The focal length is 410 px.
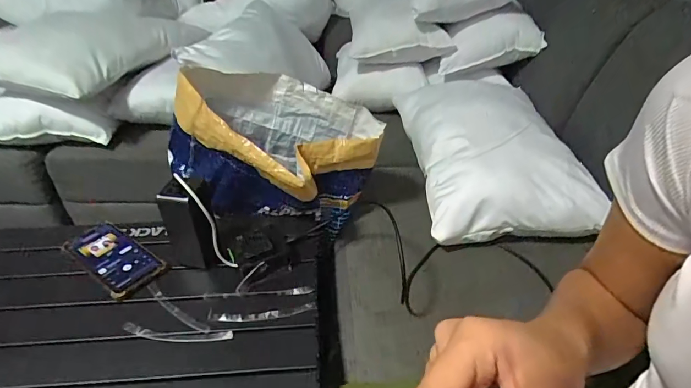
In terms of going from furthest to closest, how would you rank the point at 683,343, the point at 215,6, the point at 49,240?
the point at 215,6
the point at 49,240
the point at 683,343

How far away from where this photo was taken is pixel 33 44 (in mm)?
911

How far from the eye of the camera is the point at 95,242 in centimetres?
63.3

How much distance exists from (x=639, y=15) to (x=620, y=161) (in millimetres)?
668

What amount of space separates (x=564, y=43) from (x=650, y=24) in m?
0.225

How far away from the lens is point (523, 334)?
7.91 inches

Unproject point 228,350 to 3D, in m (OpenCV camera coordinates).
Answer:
(-0.142, 0.190, 0.499)

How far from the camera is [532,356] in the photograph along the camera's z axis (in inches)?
7.58

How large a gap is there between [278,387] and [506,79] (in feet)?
2.926

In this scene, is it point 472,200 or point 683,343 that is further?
point 472,200

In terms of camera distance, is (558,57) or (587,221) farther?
(558,57)

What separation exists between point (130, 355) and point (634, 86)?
98.5 centimetres

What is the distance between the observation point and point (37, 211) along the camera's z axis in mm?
1064

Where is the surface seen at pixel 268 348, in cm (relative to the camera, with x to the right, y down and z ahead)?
(-9.5, 19.2, 50.9)

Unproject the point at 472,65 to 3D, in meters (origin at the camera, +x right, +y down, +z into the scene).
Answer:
(0.313, -0.317, 1.010)

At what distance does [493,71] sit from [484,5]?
0.529 feet

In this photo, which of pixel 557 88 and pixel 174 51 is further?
pixel 557 88

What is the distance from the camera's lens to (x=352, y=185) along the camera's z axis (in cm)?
72.3

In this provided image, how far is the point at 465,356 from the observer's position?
0.191 metres

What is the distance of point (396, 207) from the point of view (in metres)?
0.791

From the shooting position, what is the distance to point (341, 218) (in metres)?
0.735

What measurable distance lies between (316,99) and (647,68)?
2.139ft

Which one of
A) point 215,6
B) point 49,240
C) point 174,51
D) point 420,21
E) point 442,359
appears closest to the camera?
point 442,359
